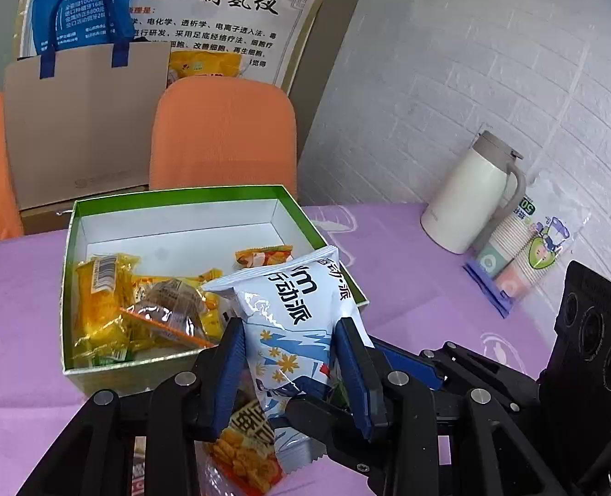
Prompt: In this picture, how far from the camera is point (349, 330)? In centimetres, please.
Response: Roughly 10.6 cm.

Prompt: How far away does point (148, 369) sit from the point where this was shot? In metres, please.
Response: Maybe 0.168 m.

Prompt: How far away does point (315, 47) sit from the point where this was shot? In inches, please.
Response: Somewhere near 32.1 in.

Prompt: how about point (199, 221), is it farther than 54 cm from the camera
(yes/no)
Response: no

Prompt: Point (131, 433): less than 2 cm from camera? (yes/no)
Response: no

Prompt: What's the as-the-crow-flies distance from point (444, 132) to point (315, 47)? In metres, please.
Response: The distance is about 0.554 m.

